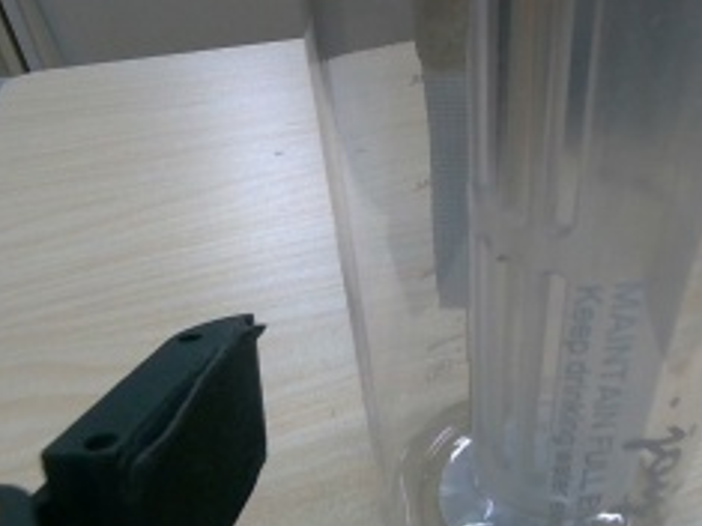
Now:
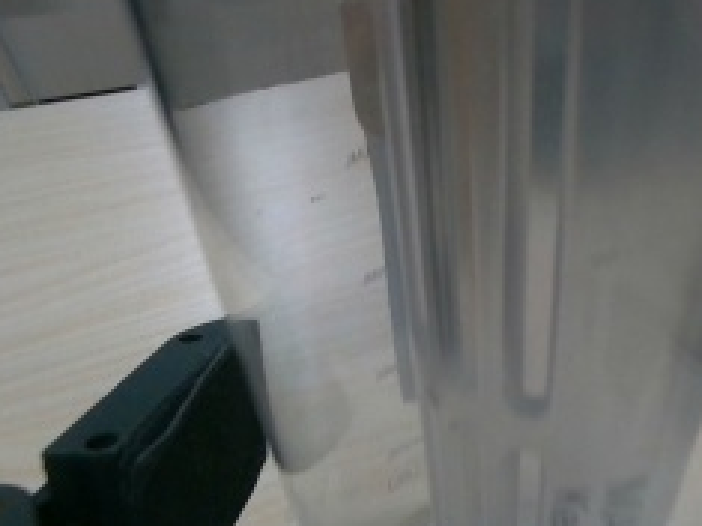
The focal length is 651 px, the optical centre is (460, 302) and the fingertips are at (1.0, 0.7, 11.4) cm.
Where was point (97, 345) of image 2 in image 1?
[159, 270]
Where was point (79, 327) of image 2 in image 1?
[142, 255]
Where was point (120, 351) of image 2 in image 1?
[181, 276]
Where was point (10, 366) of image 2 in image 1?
[82, 284]
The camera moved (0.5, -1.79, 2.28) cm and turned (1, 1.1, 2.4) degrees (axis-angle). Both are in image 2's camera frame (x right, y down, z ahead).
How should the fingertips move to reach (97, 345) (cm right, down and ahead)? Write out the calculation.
Same point in image 1: (159, 270)
Lens distortion: small
Without the rotation = (159, 270) rotated by (-1, -1.1, -2.4) degrees = (143, 294)
Shift in y = 294 − 345 = -51 px
Pixels from centre = 294 − 302 = -8 px
Depth = (focal length × move down − pixels from centre × move ahead) / shift = (651 × (-1.79) − (-8) × 2.28) / (-51) = (-1165.29 − (-18.24)) / (-51) = -1147.05 / (-51) = 22.5 cm
Right of the camera ≈ -12.7 cm
Down from the camera ≈ 1.5 cm
From the fingertips = (right, down, depth) − fingertips = (-12.7, 1.5, 22.5) − (1.0, 0.7, 11.4) = (-13.7, 0.8, 11.1) cm
Is that point where the fingertips would close? no
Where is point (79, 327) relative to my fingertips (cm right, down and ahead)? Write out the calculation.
Same point in image 1: (142, 255)
Lens distortion: small
Without the rotation = (142, 255) rotated by (-1, -1.1, -2.4) degrees = (125, 280)
Shift in y = 280 − 327 = -47 px
Pixels from centre = 280 − 302 = -22 px
Depth = (focal length × move down − pixels from centre × move ahead) / shift = (651 × (-1.79) − (-22) × 2.28) / (-47) = (-1165.29 − (-50.16)) / (-47) = -1115.13 / (-47) = 23.7 cm
Right of the camera ≈ -14.0 cm
Down from the camera ≈ 0.9 cm
From the fingertips = (right, down, depth) − fingertips = (-14.0, 0.9, 23.7) − (1.0, 0.7, 11.4) = (-15.0, 0.2, 12.3) cm
Is that point where the fingertips would close? no
